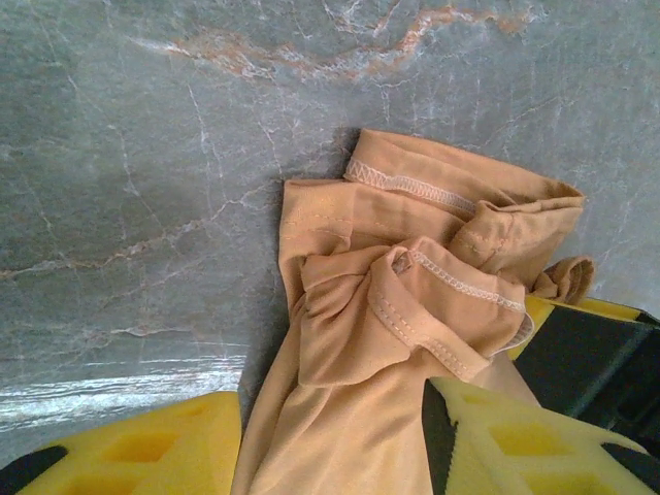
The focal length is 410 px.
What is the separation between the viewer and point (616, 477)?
0.170 ft

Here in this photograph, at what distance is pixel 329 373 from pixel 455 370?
61mm

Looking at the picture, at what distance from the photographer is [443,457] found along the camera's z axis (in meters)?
0.070

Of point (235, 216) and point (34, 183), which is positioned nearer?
point (34, 183)

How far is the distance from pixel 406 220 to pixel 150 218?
3.90 inches

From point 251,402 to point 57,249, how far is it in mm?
89

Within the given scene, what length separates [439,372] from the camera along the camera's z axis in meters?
0.172

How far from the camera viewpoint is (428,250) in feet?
0.541

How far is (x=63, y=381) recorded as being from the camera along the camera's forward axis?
11.2cm

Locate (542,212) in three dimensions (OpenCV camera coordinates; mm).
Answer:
(108, -18, 200)

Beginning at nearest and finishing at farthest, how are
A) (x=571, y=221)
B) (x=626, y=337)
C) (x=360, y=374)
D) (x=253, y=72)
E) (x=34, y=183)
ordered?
(x=34, y=183)
(x=253, y=72)
(x=360, y=374)
(x=626, y=337)
(x=571, y=221)

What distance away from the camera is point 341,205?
0.143 metres

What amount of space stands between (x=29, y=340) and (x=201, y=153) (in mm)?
67

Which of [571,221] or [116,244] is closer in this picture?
[116,244]

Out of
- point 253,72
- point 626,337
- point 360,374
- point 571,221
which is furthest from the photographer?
point 571,221

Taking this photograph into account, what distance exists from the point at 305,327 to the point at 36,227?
0.086 meters

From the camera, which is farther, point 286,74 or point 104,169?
point 286,74

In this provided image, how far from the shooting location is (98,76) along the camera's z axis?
0.318ft

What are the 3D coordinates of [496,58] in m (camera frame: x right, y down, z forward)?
(0.078, -0.086, 0.183)

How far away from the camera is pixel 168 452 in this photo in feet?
0.198

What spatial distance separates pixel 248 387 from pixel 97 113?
0.104 m

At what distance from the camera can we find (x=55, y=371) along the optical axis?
0.361 ft

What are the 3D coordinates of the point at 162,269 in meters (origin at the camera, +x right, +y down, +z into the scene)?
(-0.048, 0.006, 0.120)
